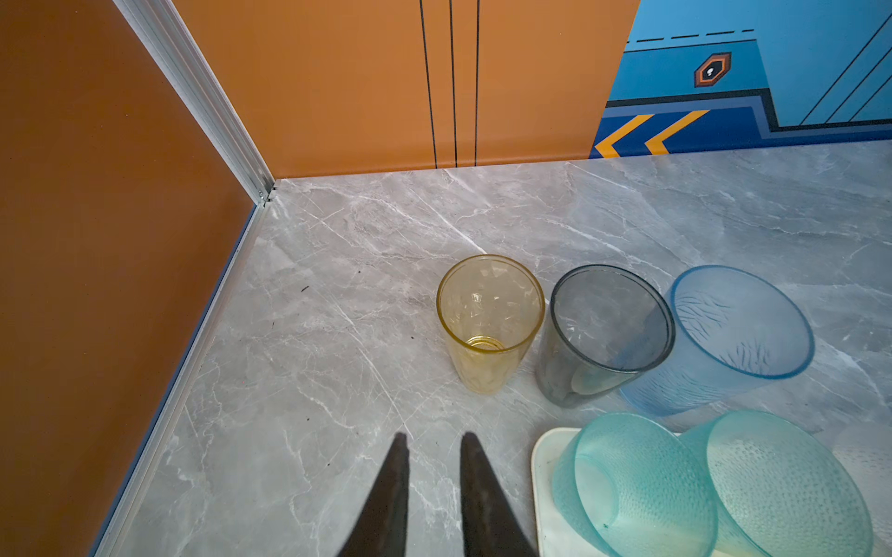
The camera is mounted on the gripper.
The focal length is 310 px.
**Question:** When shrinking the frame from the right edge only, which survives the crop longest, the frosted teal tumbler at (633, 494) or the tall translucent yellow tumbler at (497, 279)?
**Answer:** the tall translucent yellow tumbler

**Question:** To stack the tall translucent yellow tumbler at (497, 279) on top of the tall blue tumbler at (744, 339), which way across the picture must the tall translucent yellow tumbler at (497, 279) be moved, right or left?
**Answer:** right

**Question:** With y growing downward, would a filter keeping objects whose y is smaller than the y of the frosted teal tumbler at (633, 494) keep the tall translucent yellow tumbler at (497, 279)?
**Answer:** yes

